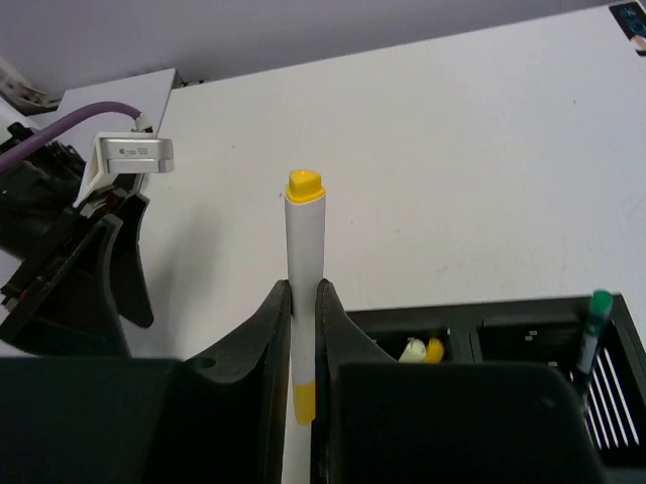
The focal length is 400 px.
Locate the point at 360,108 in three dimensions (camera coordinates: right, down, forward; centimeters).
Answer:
(5.1, -19.1, 54.0)

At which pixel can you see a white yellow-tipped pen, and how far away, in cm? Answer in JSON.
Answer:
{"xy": [304, 232], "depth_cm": 13.3}

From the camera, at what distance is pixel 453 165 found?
18.10 inches

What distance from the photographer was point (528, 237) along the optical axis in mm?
398

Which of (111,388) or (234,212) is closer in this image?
(111,388)

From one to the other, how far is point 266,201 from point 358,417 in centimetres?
47.3

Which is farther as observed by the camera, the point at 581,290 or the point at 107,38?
the point at 107,38

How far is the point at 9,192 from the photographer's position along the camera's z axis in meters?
0.260

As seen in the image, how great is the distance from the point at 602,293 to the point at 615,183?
263mm

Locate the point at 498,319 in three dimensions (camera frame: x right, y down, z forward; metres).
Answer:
(0.106, 0.043, 0.239)

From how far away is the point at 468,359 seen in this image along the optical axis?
23.1 centimetres

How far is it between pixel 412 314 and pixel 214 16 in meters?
0.578

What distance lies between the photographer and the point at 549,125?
0.460 meters

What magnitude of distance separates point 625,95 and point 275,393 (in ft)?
1.855

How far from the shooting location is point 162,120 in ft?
2.026

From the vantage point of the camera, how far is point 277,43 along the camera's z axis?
641 millimetres

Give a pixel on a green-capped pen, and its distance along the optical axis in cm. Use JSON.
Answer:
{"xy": [595, 327], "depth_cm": 21.9}

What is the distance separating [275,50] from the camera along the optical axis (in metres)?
0.651

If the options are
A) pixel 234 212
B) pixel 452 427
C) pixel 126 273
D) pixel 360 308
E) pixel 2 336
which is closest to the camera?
pixel 452 427
